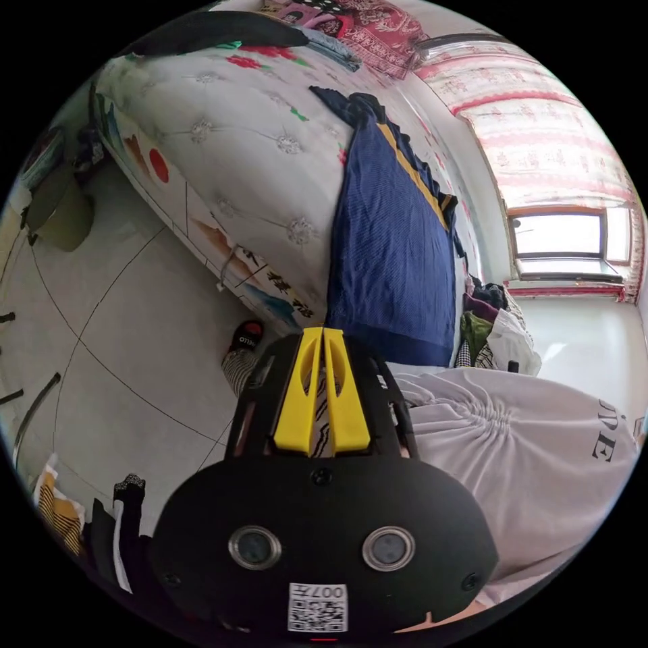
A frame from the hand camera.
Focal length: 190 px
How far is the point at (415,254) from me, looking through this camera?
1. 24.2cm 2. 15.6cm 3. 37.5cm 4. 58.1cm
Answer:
3. 37.5cm
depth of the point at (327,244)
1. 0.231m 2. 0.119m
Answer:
1. 0.231m
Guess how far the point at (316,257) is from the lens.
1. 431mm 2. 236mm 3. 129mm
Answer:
2. 236mm
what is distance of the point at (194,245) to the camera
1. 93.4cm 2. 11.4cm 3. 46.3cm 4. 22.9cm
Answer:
3. 46.3cm
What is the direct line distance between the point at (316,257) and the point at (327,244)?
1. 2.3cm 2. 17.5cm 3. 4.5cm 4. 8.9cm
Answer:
1. 2.3cm
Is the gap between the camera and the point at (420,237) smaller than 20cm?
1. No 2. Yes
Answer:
1. No
